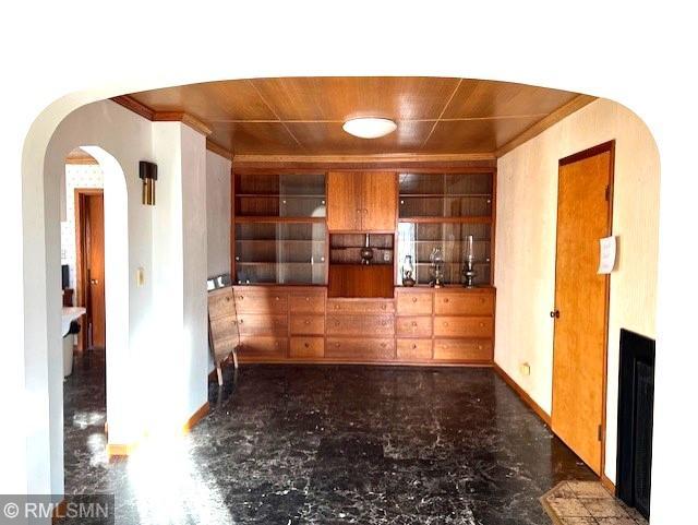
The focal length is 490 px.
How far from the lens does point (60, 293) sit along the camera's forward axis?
2703 millimetres

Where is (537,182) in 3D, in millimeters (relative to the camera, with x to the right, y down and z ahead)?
(1639, -693, 4281)

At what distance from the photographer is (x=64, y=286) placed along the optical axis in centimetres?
625

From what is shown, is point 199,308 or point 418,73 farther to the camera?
point 199,308

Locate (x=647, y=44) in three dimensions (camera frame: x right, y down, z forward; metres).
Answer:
(1.02, -0.75, 1.69)

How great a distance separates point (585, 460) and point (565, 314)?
0.99m

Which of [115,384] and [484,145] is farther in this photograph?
[484,145]

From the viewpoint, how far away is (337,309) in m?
5.76

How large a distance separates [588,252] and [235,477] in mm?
2717

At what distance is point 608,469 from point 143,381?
3.14m

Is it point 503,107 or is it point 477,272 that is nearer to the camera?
point 503,107

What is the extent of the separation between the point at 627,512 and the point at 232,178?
16.2ft

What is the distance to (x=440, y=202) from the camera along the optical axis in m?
5.89

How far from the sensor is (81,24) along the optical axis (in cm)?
183

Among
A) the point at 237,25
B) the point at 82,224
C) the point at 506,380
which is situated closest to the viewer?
the point at 237,25

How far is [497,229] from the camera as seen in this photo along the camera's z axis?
5641mm

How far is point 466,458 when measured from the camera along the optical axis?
3.36 m

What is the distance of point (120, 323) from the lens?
11.0 feet

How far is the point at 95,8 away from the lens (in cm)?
182

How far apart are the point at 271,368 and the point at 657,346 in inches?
176

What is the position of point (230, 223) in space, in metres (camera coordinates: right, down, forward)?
(-1.43, -0.47, 5.93)

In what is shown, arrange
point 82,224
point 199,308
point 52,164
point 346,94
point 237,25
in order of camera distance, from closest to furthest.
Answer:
point 237,25 < point 52,164 < point 346,94 < point 199,308 < point 82,224

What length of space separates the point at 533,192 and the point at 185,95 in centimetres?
297
